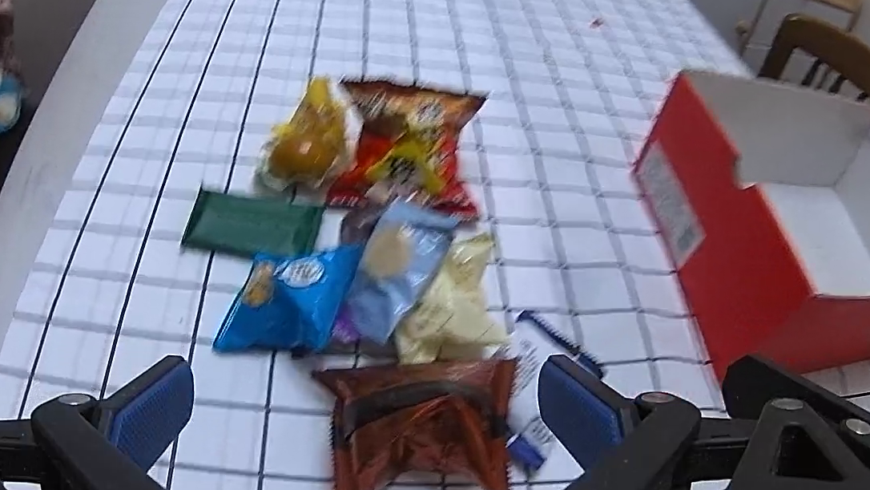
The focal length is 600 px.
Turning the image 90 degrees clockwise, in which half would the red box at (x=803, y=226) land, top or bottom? Bottom
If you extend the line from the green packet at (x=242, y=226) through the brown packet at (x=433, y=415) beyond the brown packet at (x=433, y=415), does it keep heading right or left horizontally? Right
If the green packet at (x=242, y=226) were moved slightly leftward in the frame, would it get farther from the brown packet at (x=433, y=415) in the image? Yes
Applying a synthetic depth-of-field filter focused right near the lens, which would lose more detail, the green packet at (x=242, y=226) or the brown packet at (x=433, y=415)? The green packet
